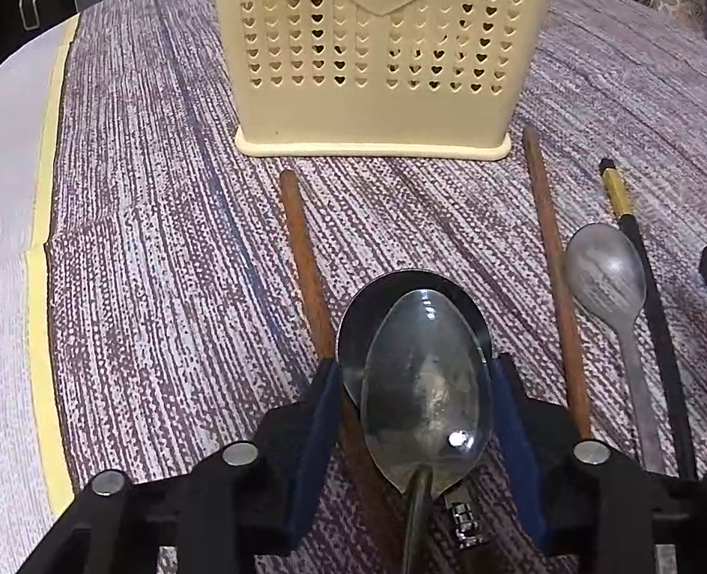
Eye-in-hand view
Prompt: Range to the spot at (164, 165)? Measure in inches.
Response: approx. 7.9 inches

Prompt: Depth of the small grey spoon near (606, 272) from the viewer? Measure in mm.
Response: approx. 145 millimeters

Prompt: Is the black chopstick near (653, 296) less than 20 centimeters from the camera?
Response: yes

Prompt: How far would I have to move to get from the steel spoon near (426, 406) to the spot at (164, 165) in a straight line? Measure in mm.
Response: approx. 165 millimeters

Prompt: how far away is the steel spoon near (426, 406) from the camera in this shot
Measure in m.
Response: approx. 0.114 meters

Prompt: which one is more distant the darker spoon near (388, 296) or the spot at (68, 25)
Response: the spot at (68, 25)

